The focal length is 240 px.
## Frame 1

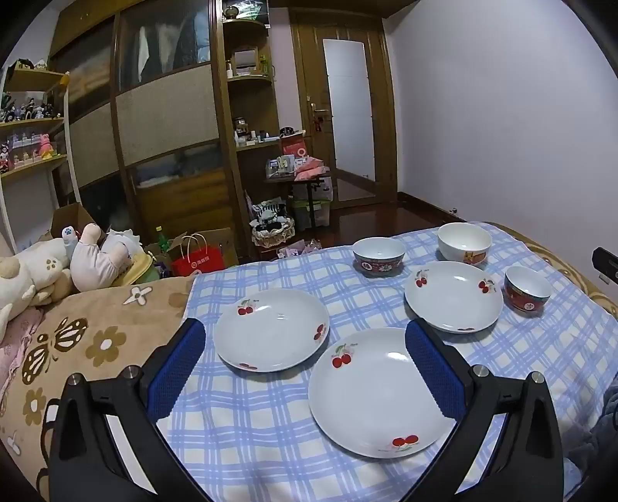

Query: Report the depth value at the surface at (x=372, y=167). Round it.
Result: Maybe 7 feet.
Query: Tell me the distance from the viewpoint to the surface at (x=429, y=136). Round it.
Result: I'd say 5 feet.
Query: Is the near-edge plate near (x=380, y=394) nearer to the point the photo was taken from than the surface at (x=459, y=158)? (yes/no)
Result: yes
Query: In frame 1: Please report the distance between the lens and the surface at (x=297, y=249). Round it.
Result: Around 4 feet.
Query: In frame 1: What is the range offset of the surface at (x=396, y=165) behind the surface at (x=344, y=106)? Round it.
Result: That's about 1 foot.
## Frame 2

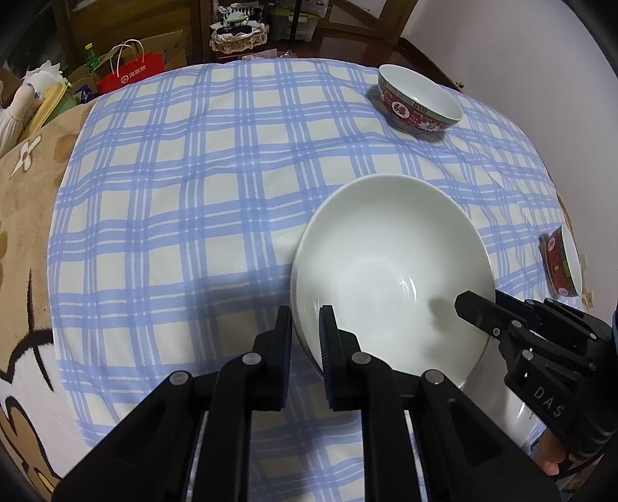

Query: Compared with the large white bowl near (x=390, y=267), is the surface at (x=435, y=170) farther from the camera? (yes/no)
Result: yes
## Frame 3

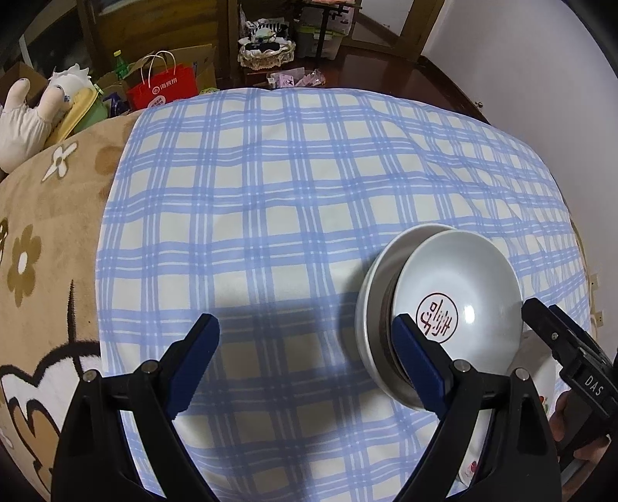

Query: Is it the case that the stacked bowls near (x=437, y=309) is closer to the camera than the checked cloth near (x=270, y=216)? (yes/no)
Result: yes
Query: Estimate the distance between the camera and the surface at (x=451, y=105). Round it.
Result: 4 feet from the camera.
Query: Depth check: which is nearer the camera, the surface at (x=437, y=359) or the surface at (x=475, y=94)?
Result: the surface at (x=437, y=359)
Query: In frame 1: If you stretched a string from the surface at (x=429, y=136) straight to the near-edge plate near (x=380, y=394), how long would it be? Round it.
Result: I get 7 feet.
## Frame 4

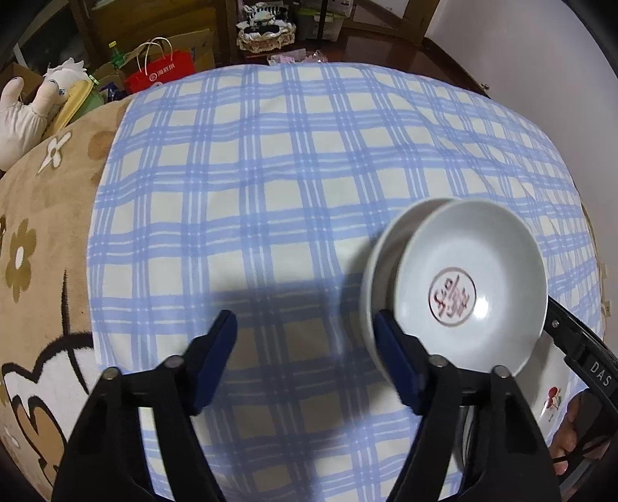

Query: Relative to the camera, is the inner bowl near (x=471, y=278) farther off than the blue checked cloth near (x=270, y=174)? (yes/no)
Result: no
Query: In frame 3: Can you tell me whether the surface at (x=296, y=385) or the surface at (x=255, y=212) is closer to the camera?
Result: The surface at (x=296, y=385) is closest.
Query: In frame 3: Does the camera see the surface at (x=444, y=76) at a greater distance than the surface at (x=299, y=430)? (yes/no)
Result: yes
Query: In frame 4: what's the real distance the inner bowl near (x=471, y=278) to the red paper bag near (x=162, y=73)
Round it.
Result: Straight line: 3 feet.
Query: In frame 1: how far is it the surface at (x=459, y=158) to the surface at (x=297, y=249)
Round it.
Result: About 4 feet apart.
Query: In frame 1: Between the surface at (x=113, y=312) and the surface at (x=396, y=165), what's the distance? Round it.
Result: approx 8 feet
